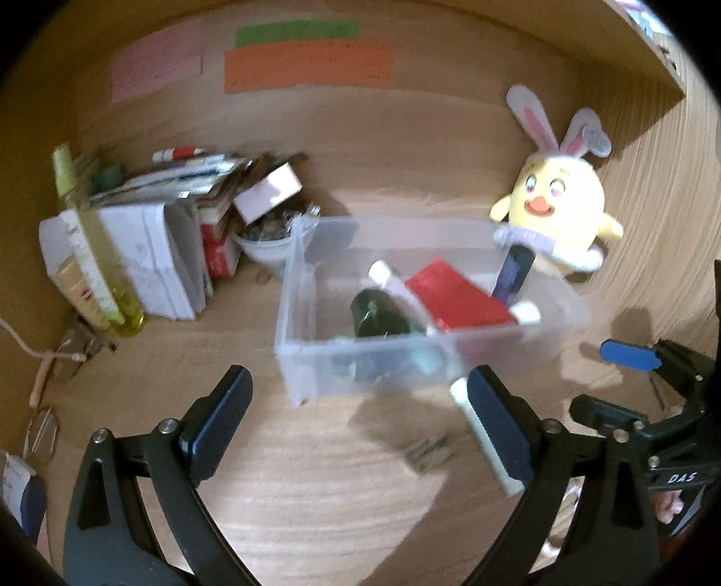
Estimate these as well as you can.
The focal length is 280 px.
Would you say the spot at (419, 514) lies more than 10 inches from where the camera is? no
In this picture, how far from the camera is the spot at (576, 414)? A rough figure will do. about 4 inches
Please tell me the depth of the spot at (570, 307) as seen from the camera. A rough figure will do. about 8 inches
